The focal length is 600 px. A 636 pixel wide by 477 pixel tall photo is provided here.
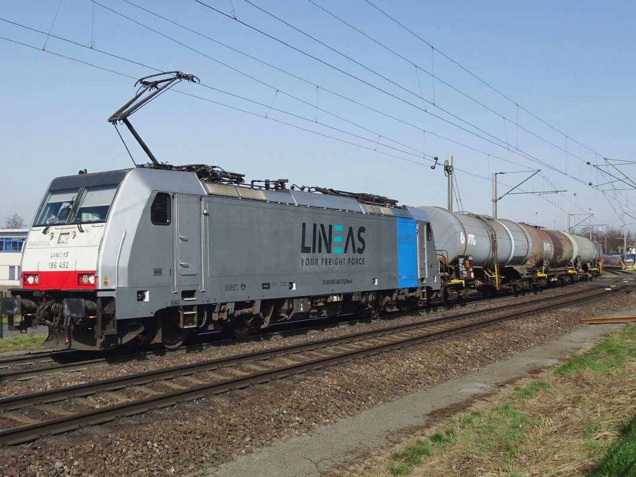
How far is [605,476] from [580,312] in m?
19.7

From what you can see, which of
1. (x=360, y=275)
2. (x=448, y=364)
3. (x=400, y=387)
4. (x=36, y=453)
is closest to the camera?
(x=36, y=453)

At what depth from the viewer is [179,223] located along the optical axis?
40.8ft

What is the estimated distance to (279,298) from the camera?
1531 cm

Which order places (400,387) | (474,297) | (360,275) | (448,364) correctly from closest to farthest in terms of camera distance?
(400,387) < (448,364) < (360,275) < (474,297)

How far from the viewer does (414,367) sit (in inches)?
488

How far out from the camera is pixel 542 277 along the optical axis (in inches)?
1351

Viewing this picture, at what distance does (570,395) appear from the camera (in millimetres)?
10610

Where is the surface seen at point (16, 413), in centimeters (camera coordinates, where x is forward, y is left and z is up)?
(815, 414, -241)

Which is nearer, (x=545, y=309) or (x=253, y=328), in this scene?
(x=253, y=328)

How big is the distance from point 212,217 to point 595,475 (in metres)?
9.43

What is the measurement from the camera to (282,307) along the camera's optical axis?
15.5 metres

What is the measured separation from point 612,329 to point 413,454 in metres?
15.0

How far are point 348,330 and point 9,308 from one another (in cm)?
882

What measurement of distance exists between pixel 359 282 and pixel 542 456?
37.2 feet

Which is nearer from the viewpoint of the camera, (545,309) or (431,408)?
(431,408)

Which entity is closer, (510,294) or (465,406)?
(465,406)

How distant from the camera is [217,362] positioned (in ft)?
36.8

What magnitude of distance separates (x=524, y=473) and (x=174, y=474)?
3839 millimetres

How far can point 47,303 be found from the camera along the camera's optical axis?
11275mm

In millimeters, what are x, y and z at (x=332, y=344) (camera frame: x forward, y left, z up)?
(13957, -334, -2492)

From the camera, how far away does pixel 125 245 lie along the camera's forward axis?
1133 cm

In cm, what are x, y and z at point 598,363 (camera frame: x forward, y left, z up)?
(1333, -624, -278)
